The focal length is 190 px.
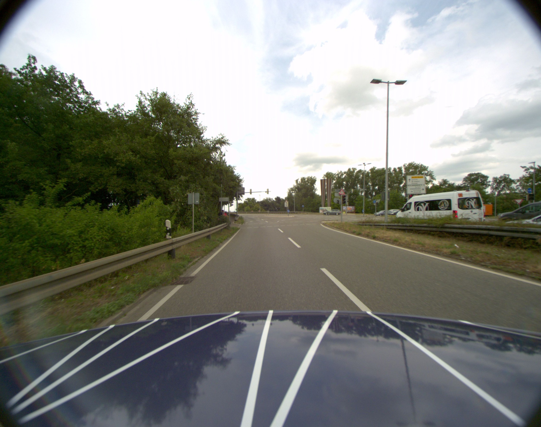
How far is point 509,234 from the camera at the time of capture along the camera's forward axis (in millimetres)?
5834

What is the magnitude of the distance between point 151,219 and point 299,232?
992 cm

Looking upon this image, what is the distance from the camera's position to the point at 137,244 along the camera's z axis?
6.79 meters

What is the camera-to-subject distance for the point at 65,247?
15.1 feet

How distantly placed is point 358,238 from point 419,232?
2833mm

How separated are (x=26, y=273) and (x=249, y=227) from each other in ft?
54.1

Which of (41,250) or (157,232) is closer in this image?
(41,250)

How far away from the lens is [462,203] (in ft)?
40.1

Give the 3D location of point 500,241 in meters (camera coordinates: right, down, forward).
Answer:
(7.67, 0.88, 6.36)

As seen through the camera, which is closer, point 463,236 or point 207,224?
point 463,236

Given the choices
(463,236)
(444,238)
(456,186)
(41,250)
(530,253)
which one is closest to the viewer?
(41,250)

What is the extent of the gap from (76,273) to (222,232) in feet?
29.3

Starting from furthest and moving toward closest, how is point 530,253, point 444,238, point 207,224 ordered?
point 207,224 > point 444,238 > point 530,253

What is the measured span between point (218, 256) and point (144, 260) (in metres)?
3.13

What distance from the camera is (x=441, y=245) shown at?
7.52 m

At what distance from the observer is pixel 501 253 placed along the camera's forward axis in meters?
6.07

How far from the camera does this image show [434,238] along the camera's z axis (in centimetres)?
878

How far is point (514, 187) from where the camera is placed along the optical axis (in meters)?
75.9

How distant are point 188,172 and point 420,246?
46.9 ft

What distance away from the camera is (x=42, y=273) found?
492cm

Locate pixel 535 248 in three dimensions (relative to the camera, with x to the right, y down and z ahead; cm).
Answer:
(733, 92, 528)

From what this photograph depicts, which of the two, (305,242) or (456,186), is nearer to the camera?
(305,242)

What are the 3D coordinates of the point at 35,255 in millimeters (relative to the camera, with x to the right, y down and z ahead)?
(-5268, 896, 4238)
